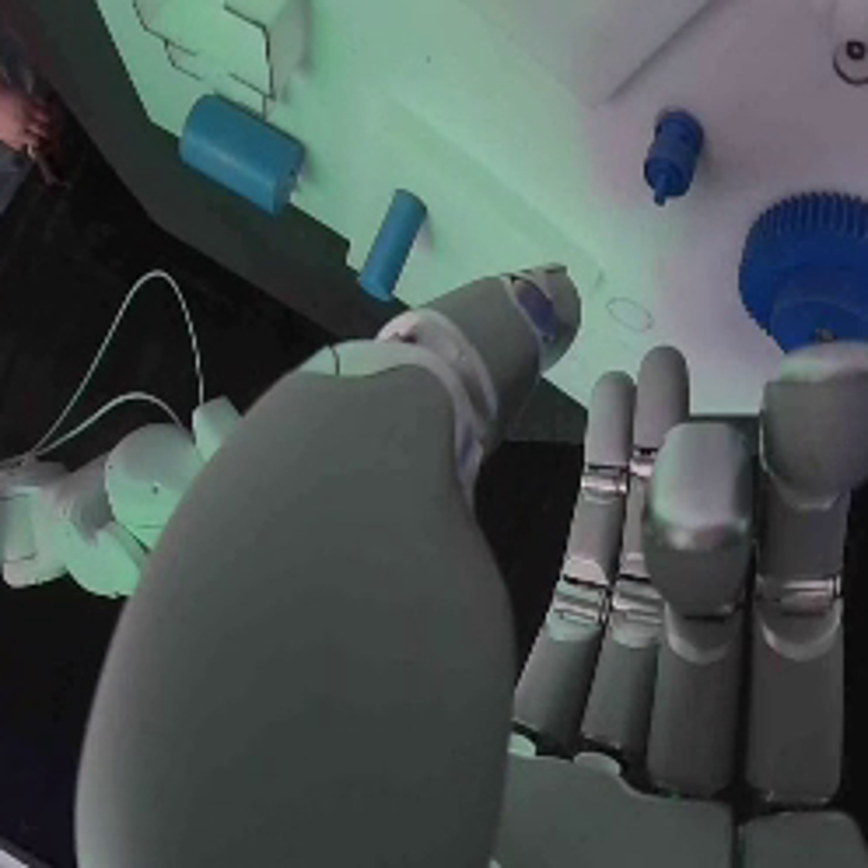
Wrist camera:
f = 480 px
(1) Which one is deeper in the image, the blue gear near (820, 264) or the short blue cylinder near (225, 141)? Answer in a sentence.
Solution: The short blue cylinder is more distant.
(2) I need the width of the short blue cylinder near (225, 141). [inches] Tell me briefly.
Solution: roughly 1.3 inches
